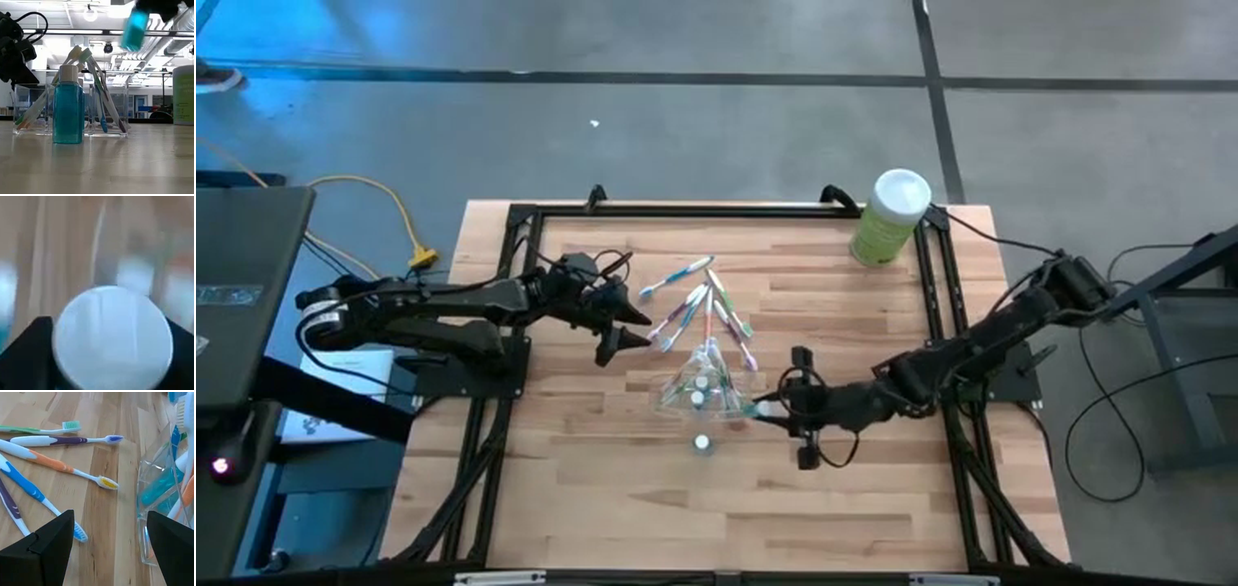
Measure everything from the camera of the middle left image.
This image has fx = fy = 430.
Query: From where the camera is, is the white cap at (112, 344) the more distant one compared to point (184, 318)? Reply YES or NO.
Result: NO
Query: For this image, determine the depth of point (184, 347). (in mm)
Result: Looks like 88 mm.
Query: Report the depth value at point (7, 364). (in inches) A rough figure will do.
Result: Approximately 3 in.
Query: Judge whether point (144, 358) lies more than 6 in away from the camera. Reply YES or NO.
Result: NO
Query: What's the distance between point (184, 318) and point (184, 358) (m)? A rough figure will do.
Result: That's roughly 0.16 m.
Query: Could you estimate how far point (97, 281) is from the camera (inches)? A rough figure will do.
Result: 15 in from the camera.
